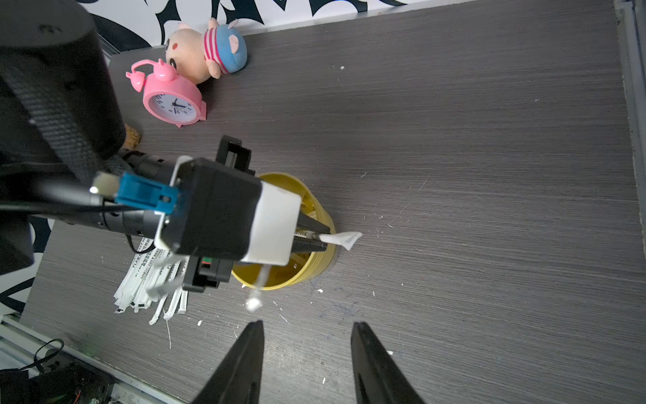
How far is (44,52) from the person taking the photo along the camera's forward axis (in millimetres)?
89

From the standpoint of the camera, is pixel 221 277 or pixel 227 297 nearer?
pixel 221 277

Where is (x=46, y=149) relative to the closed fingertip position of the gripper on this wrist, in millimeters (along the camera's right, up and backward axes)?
(-139, 77, -23)

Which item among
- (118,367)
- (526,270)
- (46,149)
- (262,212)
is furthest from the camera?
(118,367)

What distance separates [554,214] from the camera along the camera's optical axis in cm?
29.3

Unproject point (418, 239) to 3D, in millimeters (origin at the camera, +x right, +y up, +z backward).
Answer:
(159, -49, -333)

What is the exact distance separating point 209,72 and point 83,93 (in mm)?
443

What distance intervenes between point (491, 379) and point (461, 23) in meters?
0.503

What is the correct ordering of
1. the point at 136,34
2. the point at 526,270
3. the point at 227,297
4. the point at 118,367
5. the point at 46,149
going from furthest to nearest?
the point at 136,34 > the point at 118,367 > the point at 227,297 > the point at 526,270 > the point at 46,149

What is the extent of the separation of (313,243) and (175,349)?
15.61 inches

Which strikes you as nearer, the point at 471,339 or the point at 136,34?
the point at 471,339

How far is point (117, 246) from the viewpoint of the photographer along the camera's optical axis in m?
0.510

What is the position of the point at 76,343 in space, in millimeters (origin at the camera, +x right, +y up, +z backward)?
(-503, -280, -485)

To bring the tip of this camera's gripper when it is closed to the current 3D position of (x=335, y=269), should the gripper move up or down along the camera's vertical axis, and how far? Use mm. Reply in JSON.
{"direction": "down", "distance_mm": 47}

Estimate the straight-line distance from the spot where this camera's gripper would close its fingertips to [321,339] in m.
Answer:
0.285

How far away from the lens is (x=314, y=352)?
0.341m

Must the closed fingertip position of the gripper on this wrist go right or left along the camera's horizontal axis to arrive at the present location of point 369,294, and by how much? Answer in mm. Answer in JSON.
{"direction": "right", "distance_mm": 86}

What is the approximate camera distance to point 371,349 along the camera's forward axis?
7.6cm

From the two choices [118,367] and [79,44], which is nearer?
[79,44]

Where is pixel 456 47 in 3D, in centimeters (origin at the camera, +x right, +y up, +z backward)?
(24.7, 24.6, -38.2)

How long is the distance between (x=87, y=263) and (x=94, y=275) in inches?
1.65

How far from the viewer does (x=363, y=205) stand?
36.8cm

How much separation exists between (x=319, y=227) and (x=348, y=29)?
436 millimetres

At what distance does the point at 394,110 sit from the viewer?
0.389 meters

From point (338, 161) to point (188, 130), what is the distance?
362 mm

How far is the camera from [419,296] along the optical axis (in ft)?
1.041

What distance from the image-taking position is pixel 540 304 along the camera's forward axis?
0.277m
